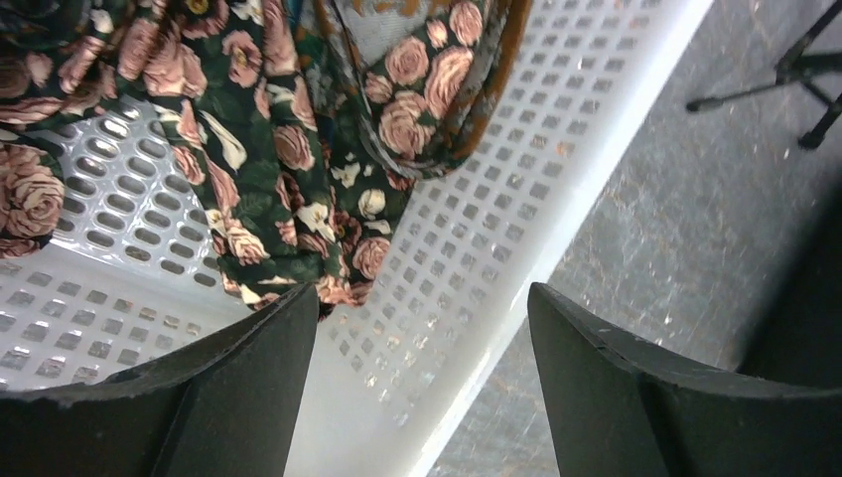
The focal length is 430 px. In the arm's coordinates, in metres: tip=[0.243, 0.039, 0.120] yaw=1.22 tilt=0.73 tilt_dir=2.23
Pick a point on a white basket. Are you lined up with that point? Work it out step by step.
White basket: pixel (115, 297)
Spot straight below the gripper: (355, 236)
Error right in the image ≈ -0.110 m
Error up in the image ≈ -0.019 m
Image right, in the arm's axes = (cos(yaw), sin(yaw)) = (cos(1.22), sin(1.22)) = (0.344, 0.939)
Image up, in the arm's axes = (-sin(yaw), cos(yaw)) = (-0.939, 0.344)
Move = error right · image right + error up · image up = -0.110 · (0.344, 0.939) + (-0.019) · (-0.939, 0.344) = (-0.020, -0.110) m
Target = tip + move = (0.243, 0.039) + (-0.020, -0.110) = (0.223, -0.071) m
Distance to move = √((-0.020)² + (-0.110)²) = 0.112 m
Lined up (within 0.02 m)? 0.112 ≥ 0.02, so no
